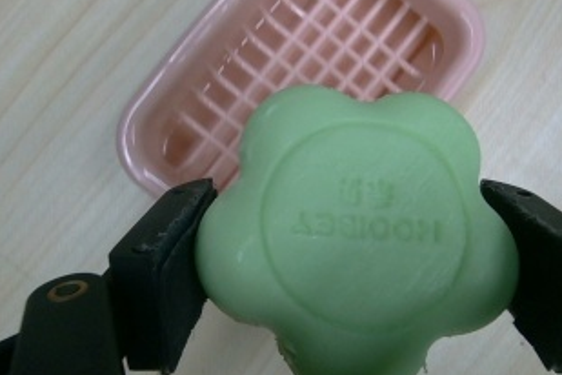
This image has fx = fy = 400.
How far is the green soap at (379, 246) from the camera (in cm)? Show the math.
True size ≈ 5.6 cm
Edges: (246, 127), (472, 330)
Apparent size = √((472 − 246)² + (330 − 127)²) = 304 px
Depth = focal length × true size / apparent size = 400 × 5.6 / 304 = 7.4 cm
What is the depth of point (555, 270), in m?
0.071
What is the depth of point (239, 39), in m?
0.157
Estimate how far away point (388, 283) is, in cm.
6.8
